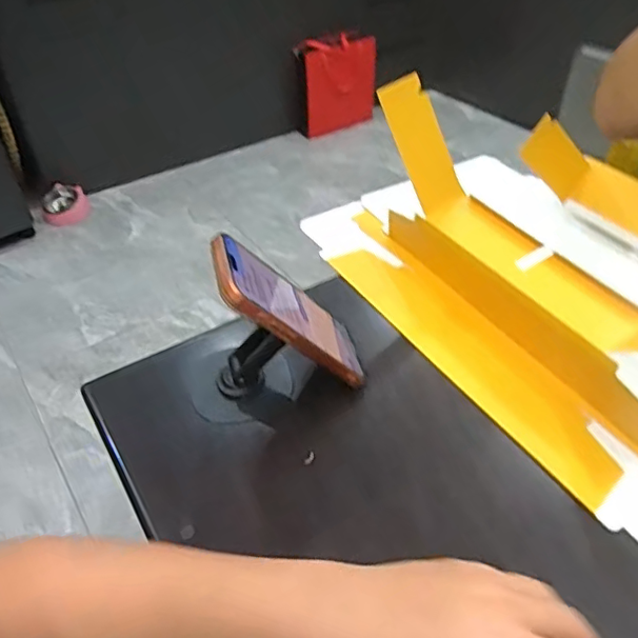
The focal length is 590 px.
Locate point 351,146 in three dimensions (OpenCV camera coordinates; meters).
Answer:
(0.134, -0.718, 2.463)

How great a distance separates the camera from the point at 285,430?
48.1 cm

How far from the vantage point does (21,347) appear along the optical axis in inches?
69.63

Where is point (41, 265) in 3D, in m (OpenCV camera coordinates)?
(-0.977, -0.187, 2.080)

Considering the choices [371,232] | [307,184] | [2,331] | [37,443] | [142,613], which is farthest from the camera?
[307,184]

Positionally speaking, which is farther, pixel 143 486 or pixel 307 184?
pixel 307 184

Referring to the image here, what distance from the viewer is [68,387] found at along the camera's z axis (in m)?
1.546

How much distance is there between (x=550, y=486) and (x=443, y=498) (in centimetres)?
7.8

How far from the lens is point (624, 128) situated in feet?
2.275

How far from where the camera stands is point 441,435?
1.551 feet

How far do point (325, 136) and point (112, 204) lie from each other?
36.73 inches

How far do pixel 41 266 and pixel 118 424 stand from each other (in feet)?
5.880

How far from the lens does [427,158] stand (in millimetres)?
576

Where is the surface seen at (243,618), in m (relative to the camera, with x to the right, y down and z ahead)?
(-0.037, 0.147, 0.290)

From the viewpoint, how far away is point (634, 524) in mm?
412

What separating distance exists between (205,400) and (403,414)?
6.64 inches

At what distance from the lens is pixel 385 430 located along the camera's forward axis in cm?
47.6

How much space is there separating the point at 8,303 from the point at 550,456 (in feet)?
6.116

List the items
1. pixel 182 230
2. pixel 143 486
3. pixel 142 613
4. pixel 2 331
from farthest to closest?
pixel 182 230, pixel 2 331, pixel 143 486, pixel 142 613

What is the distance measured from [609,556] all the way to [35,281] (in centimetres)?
193.0

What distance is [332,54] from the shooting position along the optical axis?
2260mm

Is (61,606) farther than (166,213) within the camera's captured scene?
No

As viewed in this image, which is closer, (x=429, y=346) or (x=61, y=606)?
(x=61, y=606)
